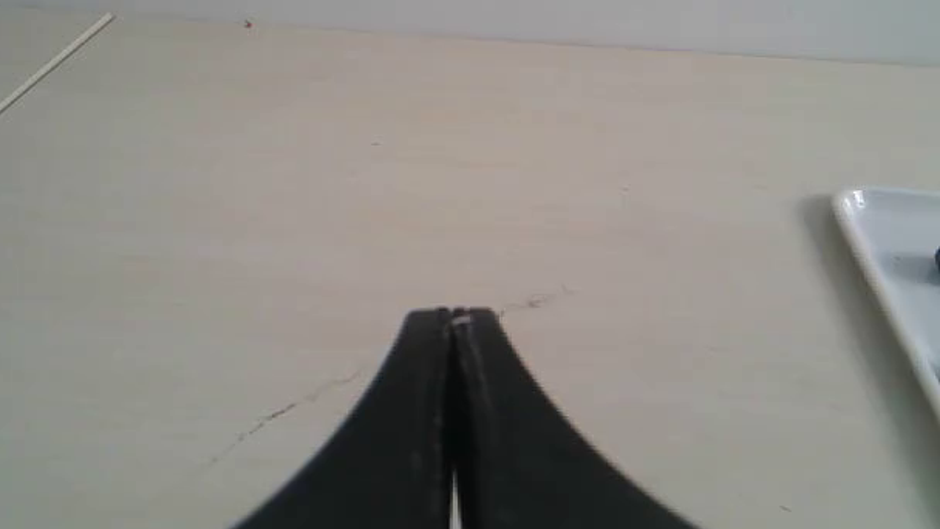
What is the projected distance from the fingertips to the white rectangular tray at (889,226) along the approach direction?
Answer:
Estimated 31.5 centimetres.
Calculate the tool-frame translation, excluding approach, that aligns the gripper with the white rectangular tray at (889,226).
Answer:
Shift 26.5 centimetres to the right and 12.5 centimetres down.
